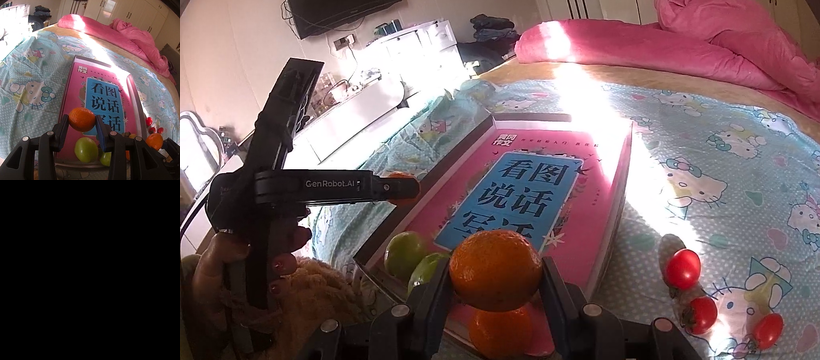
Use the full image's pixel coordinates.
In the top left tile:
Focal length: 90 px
With the green fruit at (86, 149) set to zero depth, the tray at (134, 97) sits at 15 cm.
With the orange at (81, 119) set to zero depth, the spot at (65, 80) sits at 12 cm.
With the spot at (77, 128) set to zero depth, the spot at (54, 63) sits at 15 cm.
With the spot at (57, 162) set to zero depth, the spot at (89, 72) sits at 17 cm.
Relative to the camera, the spot at (25, 100) sits at a depth of 15 cm.
The distance between the lens and the spot at (42, 55) is 26 cm.
The tray at (134, 97) and the spot at (25, 100) sit about 32 cm from each other.
